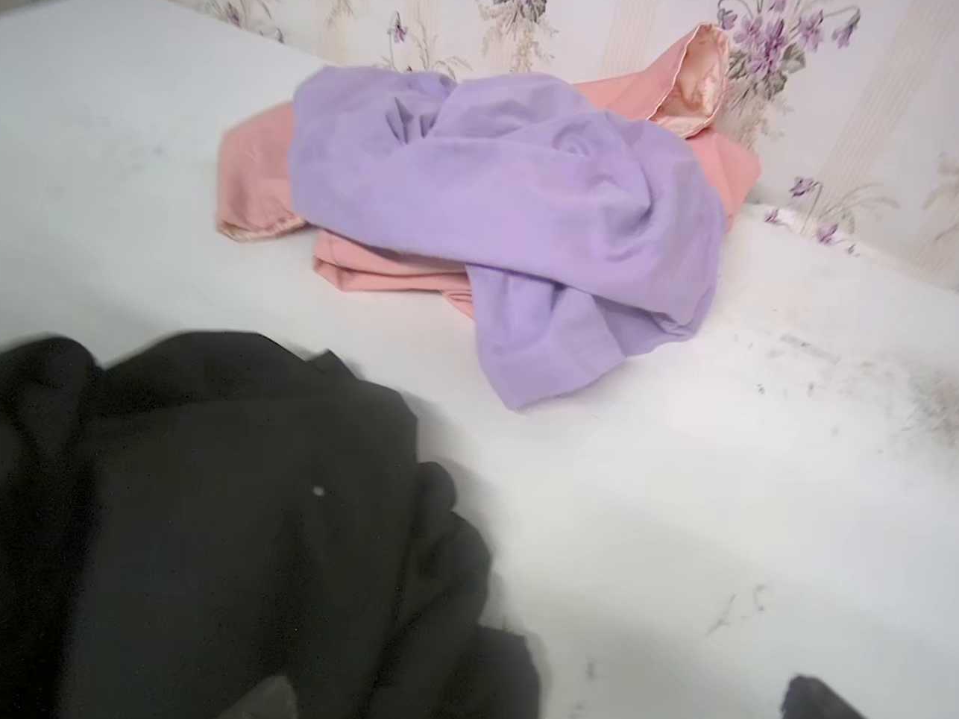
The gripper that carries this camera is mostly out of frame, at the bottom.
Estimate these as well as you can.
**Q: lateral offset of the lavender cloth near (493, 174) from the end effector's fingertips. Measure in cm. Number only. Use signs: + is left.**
2.0

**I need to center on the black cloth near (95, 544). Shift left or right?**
left

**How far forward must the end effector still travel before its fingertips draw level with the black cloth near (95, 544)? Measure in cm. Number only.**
6.8

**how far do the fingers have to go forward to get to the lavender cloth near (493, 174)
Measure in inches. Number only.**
10.0

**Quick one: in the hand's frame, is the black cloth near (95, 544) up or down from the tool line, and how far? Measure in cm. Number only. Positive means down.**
2.2

